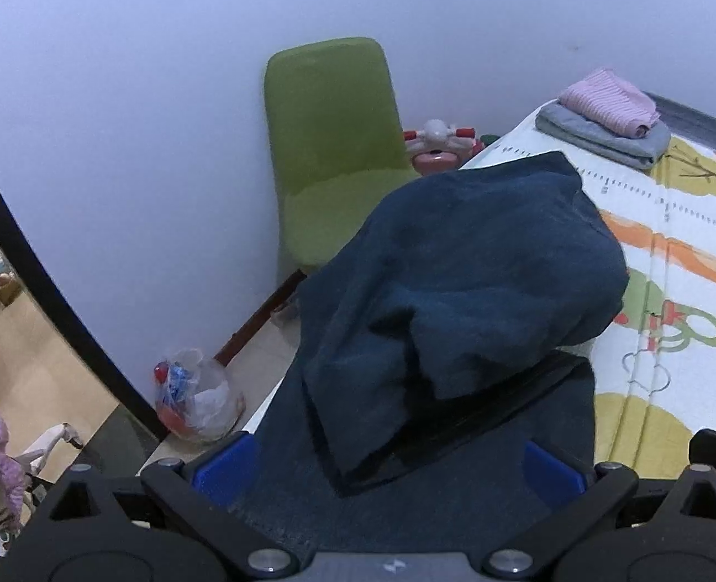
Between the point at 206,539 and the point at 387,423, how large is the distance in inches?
6.46

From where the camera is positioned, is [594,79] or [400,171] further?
[400,171]

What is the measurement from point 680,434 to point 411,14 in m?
1.745

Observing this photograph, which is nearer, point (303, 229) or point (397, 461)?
point (397, 461)

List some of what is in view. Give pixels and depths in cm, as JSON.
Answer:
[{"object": "green chair", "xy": [330, 146], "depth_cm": 117.9}, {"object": "toy", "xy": [439, 143], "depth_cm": 149.9}, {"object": "dark navy garment", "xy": [474, 267], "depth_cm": 27.6}, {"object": "plastic bag", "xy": [195, 399], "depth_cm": 99.5}]

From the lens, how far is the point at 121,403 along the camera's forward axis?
0.996 metres

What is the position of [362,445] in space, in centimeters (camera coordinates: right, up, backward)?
(0.2, -8.2, -21.0)

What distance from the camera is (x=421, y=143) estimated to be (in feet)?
4.974

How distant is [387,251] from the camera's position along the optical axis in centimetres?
28.2

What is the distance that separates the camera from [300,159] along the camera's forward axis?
1.183 meters

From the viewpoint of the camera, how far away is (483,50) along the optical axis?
1.693m

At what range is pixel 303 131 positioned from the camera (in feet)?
3.768

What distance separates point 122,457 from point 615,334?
52.86 inches

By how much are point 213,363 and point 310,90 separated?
81.6 cm

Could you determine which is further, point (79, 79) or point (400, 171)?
point (400, 171)

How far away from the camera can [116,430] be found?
116.2 cm

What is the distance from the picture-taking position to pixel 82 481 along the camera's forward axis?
7.2 centimetres

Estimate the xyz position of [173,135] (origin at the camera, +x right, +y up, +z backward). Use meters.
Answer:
(-0.464, 0.398, -0.920)
